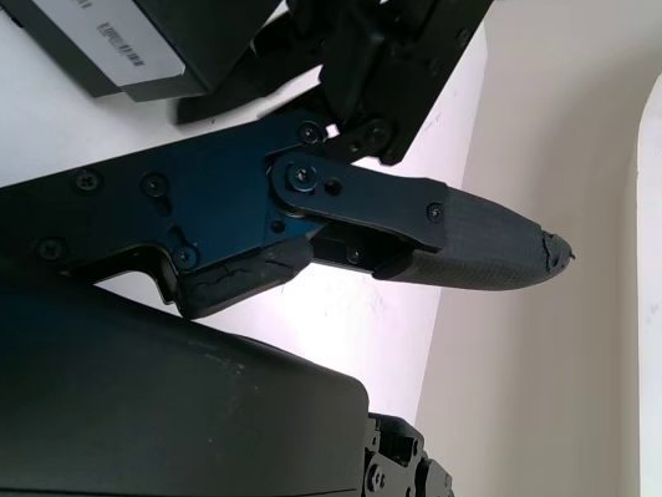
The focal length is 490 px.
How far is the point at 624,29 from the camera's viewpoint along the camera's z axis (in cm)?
96.1

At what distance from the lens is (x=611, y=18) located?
0.989 meters

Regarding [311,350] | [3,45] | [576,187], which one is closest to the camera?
[3,45]

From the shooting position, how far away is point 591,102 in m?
0.914

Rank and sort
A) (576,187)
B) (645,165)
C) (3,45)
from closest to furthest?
(3,45) → (645,165) → (576,187)

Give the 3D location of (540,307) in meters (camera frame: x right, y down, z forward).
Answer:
(0.327, 0.091, 0.755)

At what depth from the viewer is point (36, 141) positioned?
167 millimetres

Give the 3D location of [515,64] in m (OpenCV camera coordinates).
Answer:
(0.396, -0.395, 1.047)

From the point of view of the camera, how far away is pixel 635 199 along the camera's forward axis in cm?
66.6

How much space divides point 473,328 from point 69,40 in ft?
2.336

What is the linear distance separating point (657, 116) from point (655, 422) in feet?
1.411

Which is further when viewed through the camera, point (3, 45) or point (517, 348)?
point (517, 348)

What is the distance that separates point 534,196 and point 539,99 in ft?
0.755

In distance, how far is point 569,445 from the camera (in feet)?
2.137

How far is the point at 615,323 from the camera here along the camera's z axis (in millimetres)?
704

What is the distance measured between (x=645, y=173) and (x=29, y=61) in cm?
72.7

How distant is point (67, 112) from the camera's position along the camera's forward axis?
0.177 m

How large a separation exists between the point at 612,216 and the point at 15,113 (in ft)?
2.765

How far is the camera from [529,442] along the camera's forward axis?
2.206 ft

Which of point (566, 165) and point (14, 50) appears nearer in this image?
point (14, 50)

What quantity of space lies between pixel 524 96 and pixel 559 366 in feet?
1.856

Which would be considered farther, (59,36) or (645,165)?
(645,165)

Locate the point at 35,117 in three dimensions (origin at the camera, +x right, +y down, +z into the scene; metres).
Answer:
(-0.100, -0.044, 0.167)
